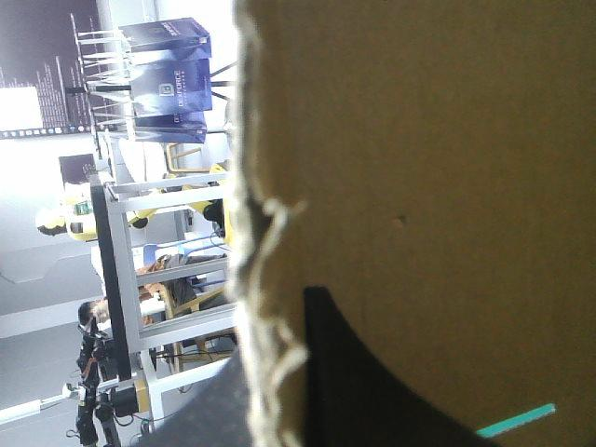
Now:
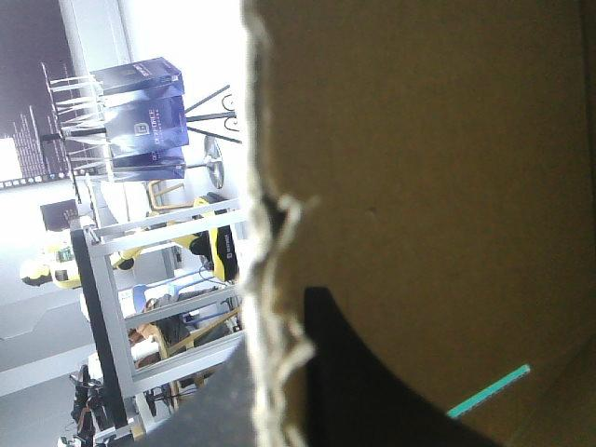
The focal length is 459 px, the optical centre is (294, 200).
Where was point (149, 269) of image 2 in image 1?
[160, 229]
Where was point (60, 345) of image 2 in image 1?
[69, 294]
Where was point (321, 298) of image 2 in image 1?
on the gripper
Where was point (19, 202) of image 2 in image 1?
[38, 151]
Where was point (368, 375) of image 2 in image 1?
on the gripper
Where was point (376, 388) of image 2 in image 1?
on the gripper
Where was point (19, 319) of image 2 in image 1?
[31, 266]
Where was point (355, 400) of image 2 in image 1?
on the gripper
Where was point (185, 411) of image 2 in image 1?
on the gripper
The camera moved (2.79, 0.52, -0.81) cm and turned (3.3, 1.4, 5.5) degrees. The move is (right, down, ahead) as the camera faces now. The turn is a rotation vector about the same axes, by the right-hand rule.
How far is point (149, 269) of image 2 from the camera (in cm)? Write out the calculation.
In image 1: (160, 229)
Lens distortion: small
Corrected for the turn = (160, 229) rotated by (-3.3, -1.4, -5.5) degrees = (152, 269)
Parallax in x = 152 - 149 = 3 px, too small to triangulate
Estimated depth ≈ 376.6 cm
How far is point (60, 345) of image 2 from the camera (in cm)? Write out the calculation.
In image 1: (69, 294)
Lens distortion: small
Corrected for the turn = (69, 294) rotated by (-3.3, -1.4, -5.5) degrees = (63, 346)
Parallax in x = 63 - 60 = 3 px, too small to triangulate
Estimated depth ≈ 381.4 cm
